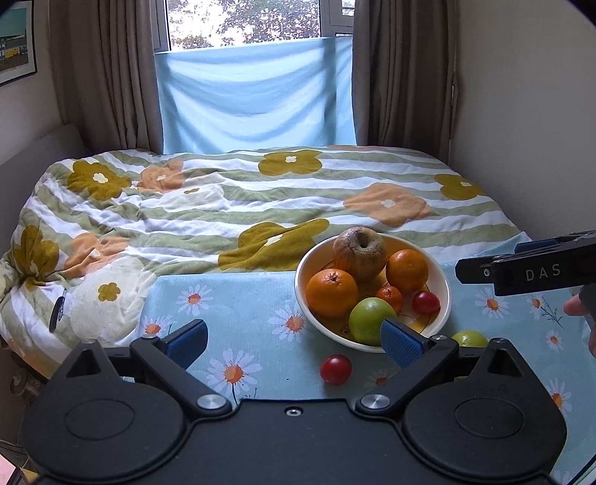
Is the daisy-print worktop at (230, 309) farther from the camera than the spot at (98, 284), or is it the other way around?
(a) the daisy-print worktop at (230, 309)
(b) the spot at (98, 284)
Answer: b
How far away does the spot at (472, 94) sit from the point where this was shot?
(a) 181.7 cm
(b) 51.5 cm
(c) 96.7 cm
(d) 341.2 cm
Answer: c
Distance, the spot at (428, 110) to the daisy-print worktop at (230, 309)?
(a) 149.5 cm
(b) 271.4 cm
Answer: a
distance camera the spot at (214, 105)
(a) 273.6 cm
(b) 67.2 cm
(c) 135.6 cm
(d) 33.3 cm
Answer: c
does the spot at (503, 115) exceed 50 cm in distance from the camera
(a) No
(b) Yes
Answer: b
